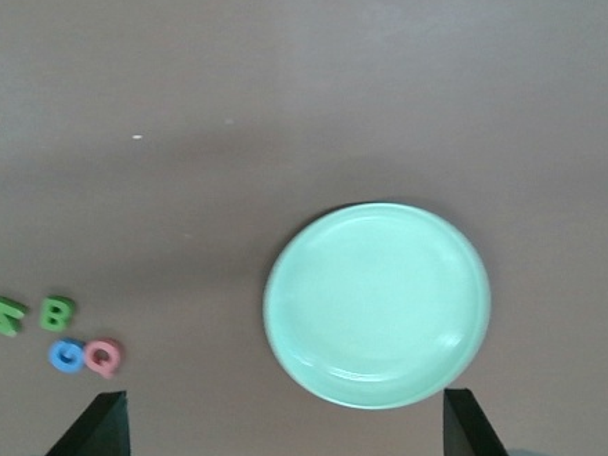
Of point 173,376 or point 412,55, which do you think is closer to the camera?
point 412,55

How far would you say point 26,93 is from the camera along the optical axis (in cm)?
45.9

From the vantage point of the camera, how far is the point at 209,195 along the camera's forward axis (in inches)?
18.93

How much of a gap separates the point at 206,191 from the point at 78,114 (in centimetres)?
12.8

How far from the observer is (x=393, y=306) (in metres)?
0.50

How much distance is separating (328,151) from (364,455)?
0.31 metres

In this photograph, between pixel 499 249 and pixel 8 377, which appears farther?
pixel 8 377

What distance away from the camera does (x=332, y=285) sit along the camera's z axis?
498mm

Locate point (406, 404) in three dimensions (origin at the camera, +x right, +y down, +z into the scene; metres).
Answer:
(0.096, 0.164, 0.503)

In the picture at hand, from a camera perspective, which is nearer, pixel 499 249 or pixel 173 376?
pixel 499 249

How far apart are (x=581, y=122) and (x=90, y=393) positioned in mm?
526

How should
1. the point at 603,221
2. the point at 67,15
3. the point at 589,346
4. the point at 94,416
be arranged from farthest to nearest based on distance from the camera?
the point at 589,346, the point at 603,221, the point at 67,15, the point at 94,416

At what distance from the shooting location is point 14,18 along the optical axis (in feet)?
1.45

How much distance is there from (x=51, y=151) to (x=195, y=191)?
0.13 metres

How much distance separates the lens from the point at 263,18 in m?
0.44

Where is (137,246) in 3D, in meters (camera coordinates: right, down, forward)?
(-0.152, 0.017, 0.494)

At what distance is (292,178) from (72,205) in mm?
199

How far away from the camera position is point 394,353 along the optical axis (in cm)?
51.5

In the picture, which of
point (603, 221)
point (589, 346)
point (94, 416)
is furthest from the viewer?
point (589, 346)

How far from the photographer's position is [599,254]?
1.615ft

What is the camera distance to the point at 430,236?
18.96 inches

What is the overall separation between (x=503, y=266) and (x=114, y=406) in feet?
1.39

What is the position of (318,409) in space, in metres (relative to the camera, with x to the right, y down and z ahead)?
(0.015, 0.180, 0.537)
